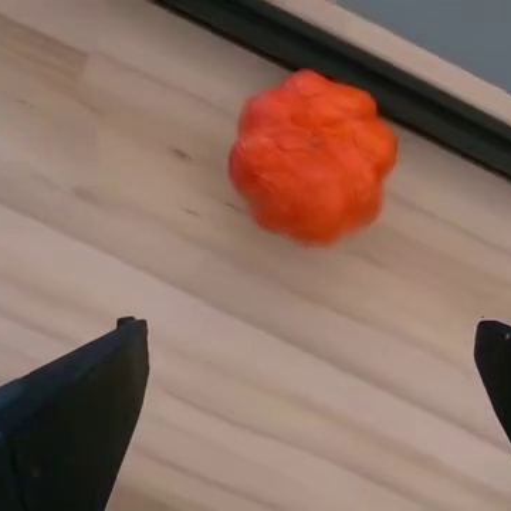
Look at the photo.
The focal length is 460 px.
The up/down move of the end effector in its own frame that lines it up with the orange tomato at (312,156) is 0.03 metres up.
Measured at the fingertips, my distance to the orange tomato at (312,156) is 0.10 metres.
